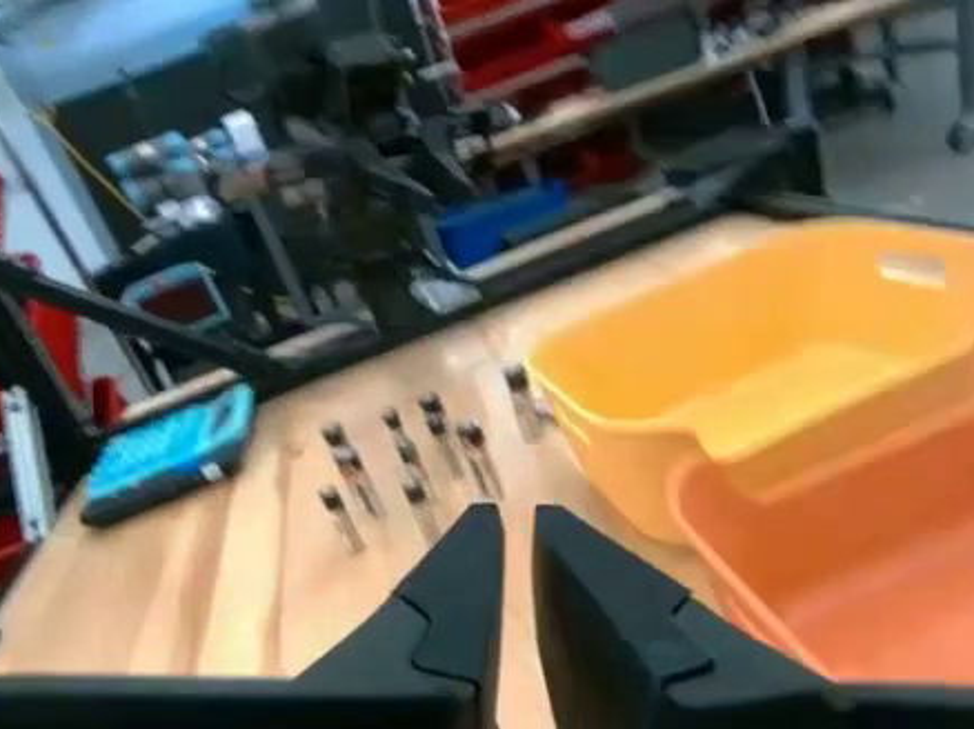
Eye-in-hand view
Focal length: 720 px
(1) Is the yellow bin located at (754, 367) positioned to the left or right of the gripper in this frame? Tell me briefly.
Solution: That's right.
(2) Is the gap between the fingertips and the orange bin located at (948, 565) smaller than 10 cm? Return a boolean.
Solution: False
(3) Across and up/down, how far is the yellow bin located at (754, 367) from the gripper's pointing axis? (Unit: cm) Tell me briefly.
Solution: Move 17.2 cm to the right and 7.6 cm down.
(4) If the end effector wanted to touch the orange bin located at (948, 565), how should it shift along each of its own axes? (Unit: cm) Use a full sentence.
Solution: Shift 17.6 cm to the right, 9.6 cm down and 13.4 cm forward.
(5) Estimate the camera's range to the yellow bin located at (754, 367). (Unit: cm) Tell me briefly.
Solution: I'd say 43.2 cm.
